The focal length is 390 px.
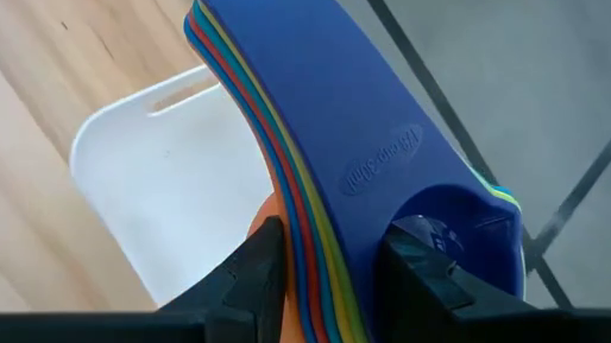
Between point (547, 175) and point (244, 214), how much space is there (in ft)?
6.297

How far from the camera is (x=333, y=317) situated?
90mm

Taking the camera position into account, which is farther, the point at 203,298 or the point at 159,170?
the point at 159,170

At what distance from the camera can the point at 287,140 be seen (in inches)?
3.49

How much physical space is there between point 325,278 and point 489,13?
6.683 feet

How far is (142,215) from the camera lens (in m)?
0.218

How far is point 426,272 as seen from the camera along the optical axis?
0.244 feet

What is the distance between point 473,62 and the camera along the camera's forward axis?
5.522 ft

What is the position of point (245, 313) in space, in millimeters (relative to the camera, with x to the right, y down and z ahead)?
(-9, 21, 57)

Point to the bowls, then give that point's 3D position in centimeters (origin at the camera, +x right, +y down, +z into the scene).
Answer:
(325, 203), at (0.4, 0.7, 8.6)

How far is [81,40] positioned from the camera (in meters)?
0.220

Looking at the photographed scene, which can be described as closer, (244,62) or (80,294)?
(244,62)

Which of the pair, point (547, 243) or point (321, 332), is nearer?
point (321, 332)

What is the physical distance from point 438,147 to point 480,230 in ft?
0.096

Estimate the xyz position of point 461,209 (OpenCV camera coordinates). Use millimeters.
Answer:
(43, 10, 107)

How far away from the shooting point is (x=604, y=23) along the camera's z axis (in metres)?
2.251

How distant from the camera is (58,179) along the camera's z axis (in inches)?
8.03

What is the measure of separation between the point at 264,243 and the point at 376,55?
0.175ft
